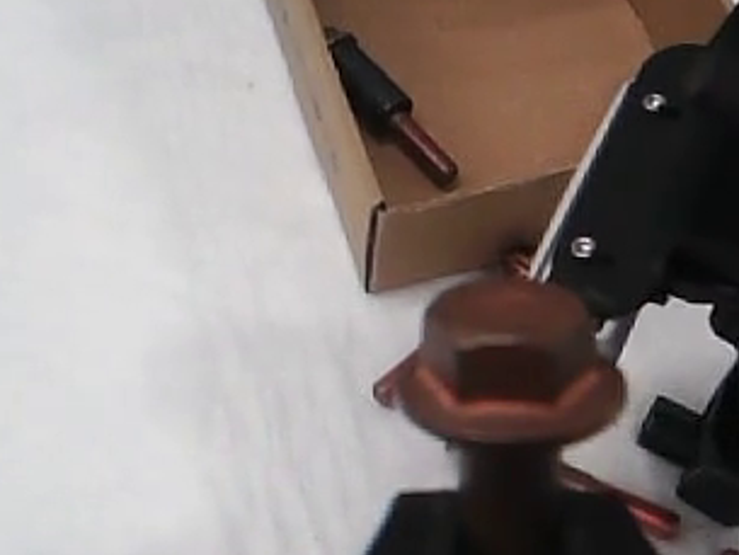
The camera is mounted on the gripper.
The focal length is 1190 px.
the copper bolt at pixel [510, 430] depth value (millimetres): 98
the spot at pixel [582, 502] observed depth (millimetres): 110
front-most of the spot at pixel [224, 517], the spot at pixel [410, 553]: spot at pixel [410, 553]
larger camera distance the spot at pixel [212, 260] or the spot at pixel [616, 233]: spot at pixel [212, 260]
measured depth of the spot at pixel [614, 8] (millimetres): 478
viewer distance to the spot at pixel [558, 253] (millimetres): 241
